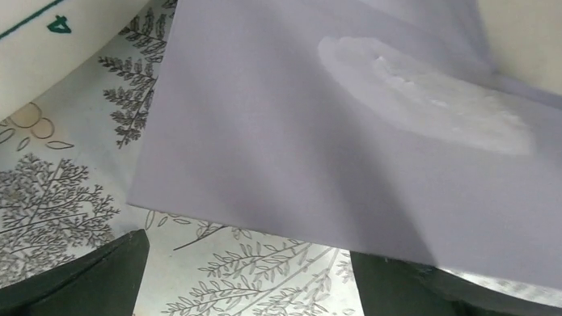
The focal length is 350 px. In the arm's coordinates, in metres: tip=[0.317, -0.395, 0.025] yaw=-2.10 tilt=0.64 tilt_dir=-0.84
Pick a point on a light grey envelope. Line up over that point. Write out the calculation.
Light grey envelope: at (335, 136)
Where the gripper would land: (241, 228)
Offset right in the image ≈ 0.019 m
Offset up in the image ≈ 0.047 m
Image right, in the arm's axes = (cos(yaw), sin(yaw)) = (cos(-2.10), sin(-2.10)) = (-0.505, -0.863)
Image up, in the arm's axes = (-sin(yaw), cos(yaw)) = (0.863, -0.505)
Move = offset right * image right + offset up * image up = 0.019 * (-0.505, -0.863) + 0.047 * (0.863, -0.505) = (0.031, -0.040) m
Goal = tip + move = (0.317, -0.395) + (0.031, -0.040) = (0.348, -0.435) m
Length of the move = sqrt(0.031^2 + (-0.040)^2) = 0.051 m
Already lined up (within 0.02 m)? 0.051 >= 0.02, so no
